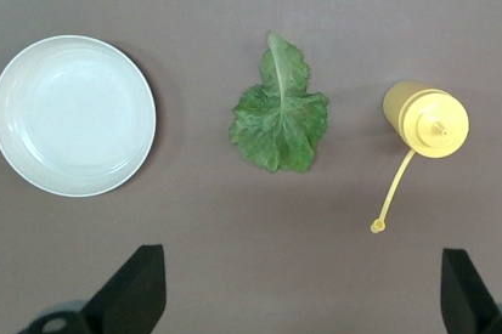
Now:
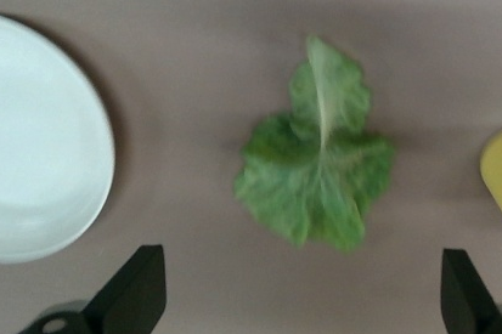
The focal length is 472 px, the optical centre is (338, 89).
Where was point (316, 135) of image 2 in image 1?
[277, 94]
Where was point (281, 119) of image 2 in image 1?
[257, 89]
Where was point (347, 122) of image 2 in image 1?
[295, 83]
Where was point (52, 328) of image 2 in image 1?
on the gripper
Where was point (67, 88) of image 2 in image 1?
[127, 80]
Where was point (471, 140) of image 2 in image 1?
[375, 93]
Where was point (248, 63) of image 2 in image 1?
[235, 57]
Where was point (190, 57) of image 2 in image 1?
[200, 56]
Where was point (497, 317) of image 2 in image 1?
on the gripper
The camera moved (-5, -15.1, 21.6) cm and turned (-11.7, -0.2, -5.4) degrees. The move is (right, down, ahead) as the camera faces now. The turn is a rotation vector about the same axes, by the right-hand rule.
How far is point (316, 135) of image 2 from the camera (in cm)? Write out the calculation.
In image 1: (277, 94)
Lens distortion: small
Corrected for the turn = (277, 94) rotated by (11.7, 0.2, 5.4) degrees = (282, -9)
Parallax in y = -9 - 135 = -144 px
Pixels from centre = -9 - 89 = -98 px
Depth = (focal length * move down - pixels from centre * move ahead) / parallax = (472 * (-15.1) - (-98) * 21.6) / (-144) = (-7127.2 - (-2116.8)) / (-144) = -5010.4 / (-144) = 34.8 cm
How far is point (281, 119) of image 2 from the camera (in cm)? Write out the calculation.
In image 1: (257, 89)
Lens distortion: small
Corrected for the turn = (257, 89) rotated by (11.7, 0.2, 5.4) degrees = (262, -16)
Parallax in y = -16 - 119 = -135 px
Pixels from centre = -16 - 89 = -105 px
Depth = (focal length * move down - pixels from centre * move ahead) / parallax = (472 * (-15.1) - (-105) * 21.6) / (-135) = (-7127.2 - (-2268)) / (-135) = -4859.2 / (-135) = 36.0 cm
